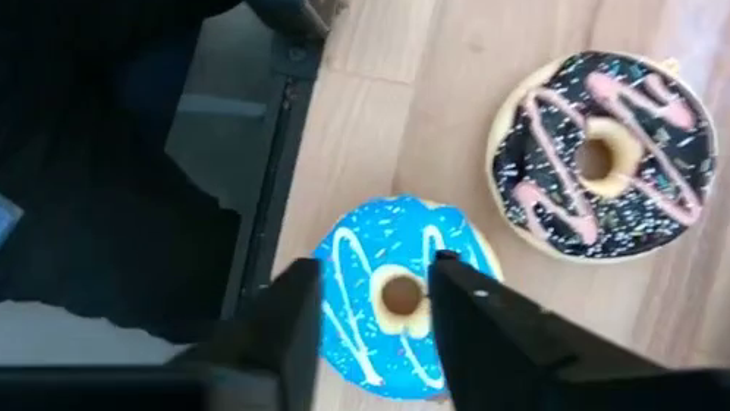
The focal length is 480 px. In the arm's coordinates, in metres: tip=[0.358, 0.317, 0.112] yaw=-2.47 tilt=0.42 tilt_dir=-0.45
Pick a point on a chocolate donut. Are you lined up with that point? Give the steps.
Chocolate donut: at (603, 154)
Going straight down, the gripper lands at: (394, 237)
Gap right in the image ≈ 0.082 m
Gap up in the image ≈ 0.033 m
Image right, in the arm's axes = (cos(yaw), sin(yaw)) = (cos(-2.47), sin(-2.47)) = (-0.783, -0.622)
Image up, in the arm's axes = (-sin(yaw), cos(yaw)) = (0.622, -0.783)
Move = gap right × image right + gap up × image up = 0.082 × (-0.783, -0.622) + 0.033 × (0.622, -0.783) = (-0.044, -0.077) m
Goal = tip + move = (0.358, 0.317) + (-0.044, -0.077) = (0.314, 0.240) m
Length of the move = √((-0.044)² + (-0.077)²) = 0.089 m
Lined up (within 0.02 m)? 0.089 ≥ 0.02, so no
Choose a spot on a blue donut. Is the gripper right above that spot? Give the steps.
Blue donut: at (393, 294)
Going straight down, the gripper lands at: (394, 237)
Gap right in the image ≈ 0.000 m
Gap up in the image ≈ -0.024 m
Image right, in the arm's axes = (cos(yaw), sin(yaw)) = (cos(-2.47), sin(-2.47)) = (-0.783, -0.622)
Image up, in the arm's axes = (-sin(yaw), cos(yaw)) = (0.622, -0.783)
Move = gap right × image right + gap up × image up = 0.000 × (-0.783, -0.622) + (-0.024) × (0.622, -0.783) = (-0.015, 0.019) m
Goal = tip + move = (0.358, 0.317) + (-0.015, 0.019) = (0.343, 0.336) m
Length of the move = √((-0.015)² + 0.019²) = 0.024 m
Lined up (within 0.02 m)? 0.024 ≥ 0.02, so no
